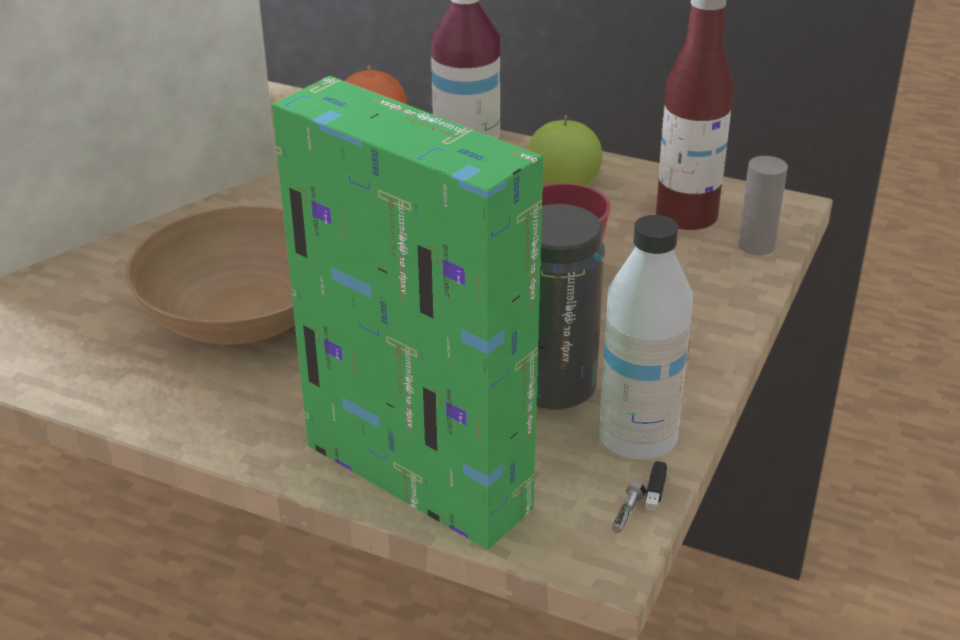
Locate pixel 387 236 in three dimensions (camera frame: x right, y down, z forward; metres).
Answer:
(-0.058, -0.052, 0.825)

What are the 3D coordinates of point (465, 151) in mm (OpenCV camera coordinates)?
(-9, -100, 785)

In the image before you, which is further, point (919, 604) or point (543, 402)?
point (919, 604)

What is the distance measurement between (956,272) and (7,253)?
2035mm

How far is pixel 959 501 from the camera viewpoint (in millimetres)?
2139

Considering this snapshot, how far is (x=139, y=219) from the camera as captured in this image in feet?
4.155

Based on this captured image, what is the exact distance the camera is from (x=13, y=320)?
1.140 m

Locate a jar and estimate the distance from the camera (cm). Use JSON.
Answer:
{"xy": [569, 306], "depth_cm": 97.5}

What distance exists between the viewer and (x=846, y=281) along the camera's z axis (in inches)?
66.42

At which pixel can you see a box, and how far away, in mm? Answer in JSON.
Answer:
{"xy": [415, 301], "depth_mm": 837}

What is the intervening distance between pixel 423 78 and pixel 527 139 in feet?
1.415

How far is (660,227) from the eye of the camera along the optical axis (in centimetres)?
90.6

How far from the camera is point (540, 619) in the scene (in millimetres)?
1941

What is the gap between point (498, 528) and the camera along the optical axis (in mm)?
916

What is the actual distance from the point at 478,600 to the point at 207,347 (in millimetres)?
977

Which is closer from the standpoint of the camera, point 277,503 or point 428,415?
point 428,415

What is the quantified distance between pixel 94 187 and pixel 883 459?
4.867 feet

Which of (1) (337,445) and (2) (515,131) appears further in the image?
(2) (515,131)

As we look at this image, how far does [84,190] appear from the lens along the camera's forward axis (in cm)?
121.2
